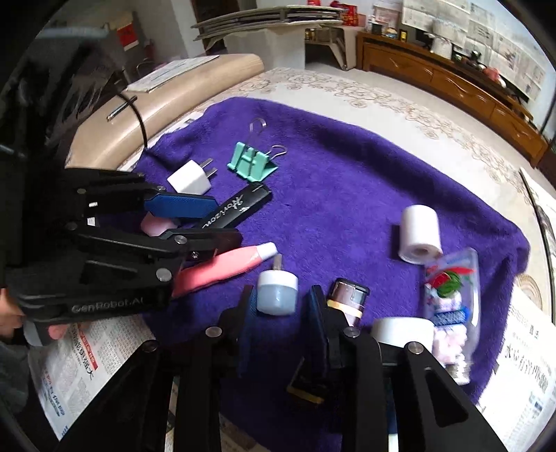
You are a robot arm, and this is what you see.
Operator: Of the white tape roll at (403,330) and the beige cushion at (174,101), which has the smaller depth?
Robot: white tape roll
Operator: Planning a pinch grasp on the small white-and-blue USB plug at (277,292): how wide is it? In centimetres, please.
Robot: 2.3
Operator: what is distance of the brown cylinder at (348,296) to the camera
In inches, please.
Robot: 4.6
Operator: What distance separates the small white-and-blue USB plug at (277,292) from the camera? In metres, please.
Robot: 0.108
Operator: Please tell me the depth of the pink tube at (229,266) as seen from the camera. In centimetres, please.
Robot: 13.4
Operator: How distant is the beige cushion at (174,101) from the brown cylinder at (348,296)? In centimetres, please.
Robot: 37.5
